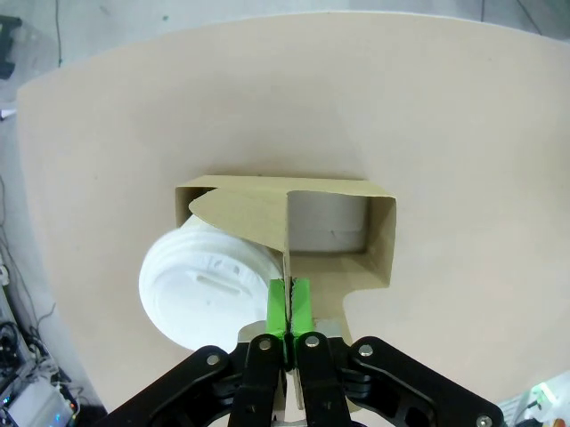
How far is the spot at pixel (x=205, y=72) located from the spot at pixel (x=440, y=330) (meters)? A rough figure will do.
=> 0.42
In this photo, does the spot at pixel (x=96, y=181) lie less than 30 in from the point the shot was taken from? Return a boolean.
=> True
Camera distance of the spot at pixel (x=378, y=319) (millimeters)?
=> 372
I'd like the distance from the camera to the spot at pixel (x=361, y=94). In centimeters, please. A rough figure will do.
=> 31
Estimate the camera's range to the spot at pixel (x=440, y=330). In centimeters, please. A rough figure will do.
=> 38
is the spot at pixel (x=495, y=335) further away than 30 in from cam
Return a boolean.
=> False
